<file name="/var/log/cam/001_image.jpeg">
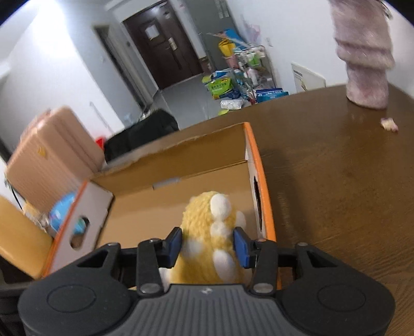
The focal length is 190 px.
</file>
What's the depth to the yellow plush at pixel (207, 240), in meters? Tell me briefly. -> 0.125 m or so.
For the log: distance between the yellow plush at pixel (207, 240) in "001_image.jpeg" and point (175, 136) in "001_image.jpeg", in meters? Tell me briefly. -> Looks like 0.365 m.
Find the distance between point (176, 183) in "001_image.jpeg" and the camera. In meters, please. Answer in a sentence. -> It's about 0.324 m away.
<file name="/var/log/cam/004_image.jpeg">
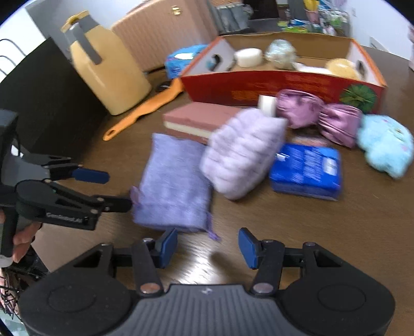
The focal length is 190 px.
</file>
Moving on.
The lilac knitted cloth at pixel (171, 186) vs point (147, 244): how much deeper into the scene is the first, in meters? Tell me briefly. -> 0.126 m behind.
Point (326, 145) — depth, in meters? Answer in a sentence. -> Its depth is about 0.202 m.
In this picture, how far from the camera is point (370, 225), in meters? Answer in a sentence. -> That's 0.147 m.
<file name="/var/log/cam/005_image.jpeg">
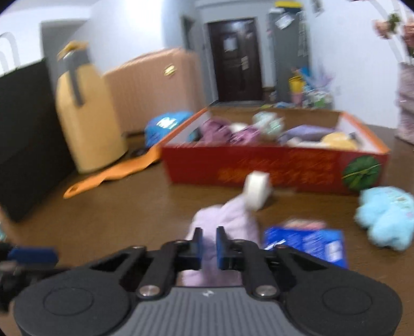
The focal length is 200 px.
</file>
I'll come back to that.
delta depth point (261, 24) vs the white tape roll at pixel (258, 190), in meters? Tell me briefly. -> Roughly 3.269 m farther from the camera.
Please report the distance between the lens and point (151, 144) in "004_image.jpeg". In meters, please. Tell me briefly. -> About 0.326 m from the camera.
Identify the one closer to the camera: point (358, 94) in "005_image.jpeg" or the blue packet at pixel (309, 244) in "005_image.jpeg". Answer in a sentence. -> The blue packet at pixel (309, 244) in "005_image.jpeg" is the nearer one.
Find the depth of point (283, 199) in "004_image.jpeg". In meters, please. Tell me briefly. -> Around 0.199 m.
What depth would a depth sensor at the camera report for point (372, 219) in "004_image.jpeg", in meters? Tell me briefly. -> Close to 0.149 m.
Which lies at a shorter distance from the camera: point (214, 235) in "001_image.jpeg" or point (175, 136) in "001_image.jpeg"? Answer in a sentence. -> Point (214, 235) in "001_image.jpeg" is closest.
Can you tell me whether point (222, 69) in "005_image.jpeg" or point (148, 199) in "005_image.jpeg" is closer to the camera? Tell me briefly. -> Going with point (148, 199) in "005_image.jpeg".
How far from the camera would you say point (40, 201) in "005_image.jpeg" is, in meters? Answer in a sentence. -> I'd estimate 0.332 m.
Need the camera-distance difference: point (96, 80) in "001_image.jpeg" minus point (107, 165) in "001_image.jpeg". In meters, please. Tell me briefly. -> 1.495 m behind.
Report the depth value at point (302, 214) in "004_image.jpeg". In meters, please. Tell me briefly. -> Maybe 0.184 m.
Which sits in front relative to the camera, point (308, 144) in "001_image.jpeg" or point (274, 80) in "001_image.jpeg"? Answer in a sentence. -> That would be point (308, 144) in "001_image.jpeg".
